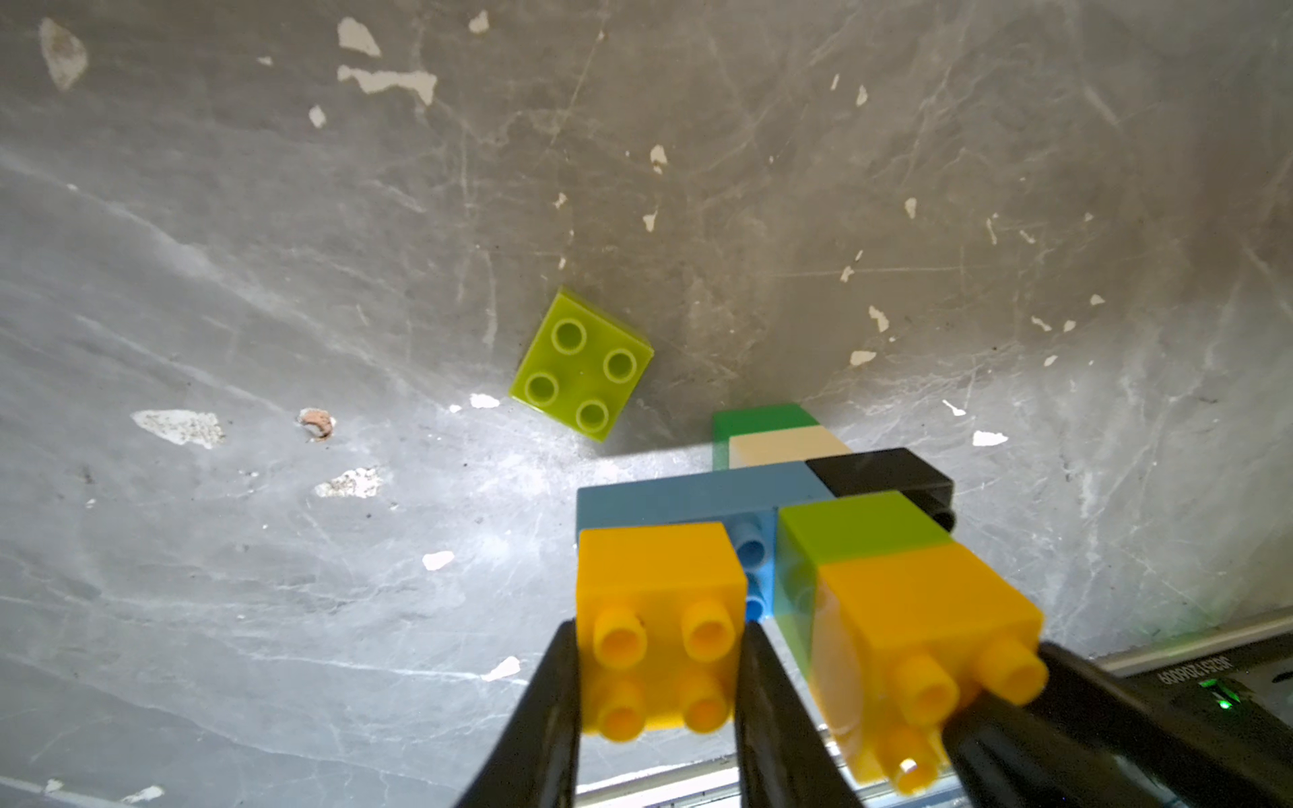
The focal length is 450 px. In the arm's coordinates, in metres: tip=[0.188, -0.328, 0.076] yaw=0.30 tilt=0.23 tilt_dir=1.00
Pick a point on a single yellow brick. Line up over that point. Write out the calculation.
Single yellow brick: pixel (657, 559)
Going straight down, the gripper lands at: (650, 651)
Gap right in the picture ≈ 0.002 m
Gap up in the picture ≈ 0.021 m
Picture right, in the arm's axes = (cos(yaw), sin(yaw)) = (cos(0.30), sin(0.30)) = (0.955, 0.296)
Picture up, in the arm's axes = (-sin(yaw), cos(yaw)) = (-0.296, 0.955)
Move = gap right · picture right + gap up · picture up = 0.002 · (0.955, 0.296) + 0.021 · (-0.296, 0.955) = (-0.004, 0.021) m
New position = tip + move = (0.188, -0.328) + (-0.004, 0.021) = (0.184, -0.307) m
Distance to move = √((-0.004)² + 0.021²) = 0.021 m
Lined up before the move (within 0.02 m)? 0.021 ≥ 0.02, so no
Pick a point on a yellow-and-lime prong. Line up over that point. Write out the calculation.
Yellow-and-lime prong: pixel (910, 594)
Going straight down, the gripper lands at: (650, 651)
Gap right in the picture ≈ 0.045 m
Gap up in the picture ≈ 0.021 m
Picture right, in the arm's axes = (cos(yaw), sin(yaw)) = (cos(0.30), sin(0.30)) = (0.955, 0.296)
Picture up, in the arm's axes = (-sin(yaw), cos(yaw)) = (-0.296, 0.955)
Move = gap right · picture right + gap up · picture up = 0.045 · (0.955, 0.296) + 0.021 · (-0.296, 0.955) = (0.037, 0.033) m
New position = tip + move = (0.188, -0.328) + (0.037, 0.033) = (0.225, -0.295) m
Distance to move = √(0.037² + 0.033²) = 0.050 m
Lined up before the move (within 0.02 m)? 0.050 ≥ 0.02, so no
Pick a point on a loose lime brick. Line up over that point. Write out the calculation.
Loose lime brick: pixel (581, 364)
Going straight down, the gripper lands at: (650, 651)
Gap right in the picture ≈ -0.010 m
Gap up in the picture ≈ 0.046 m
Picture right, in the arm's axes = (cos(yaw), sin(yaw)) = (cos(0.30), sin(0.30)) = (0.955, 0.296)
Picture up, in the arm's axes = (-sin(yaw), cos(yaw)) = (-0.296, 0.955)
Move = gap right · picture right + gap up · picture up = -0.010 · (0.955, 0.296) + 0.046 · (-0.296, 0.955) = (-0.023, 0.041) m
New position = tip + move = (0.188, -0.328) + (-0.023, 0.041) = (0.165, -0.287) m
Distance to move = √((-0.023)² + 0.041²) = 0.047 m
Lined up before the move (within 0.02 m)? 0.047 ≥ 0.02, so no
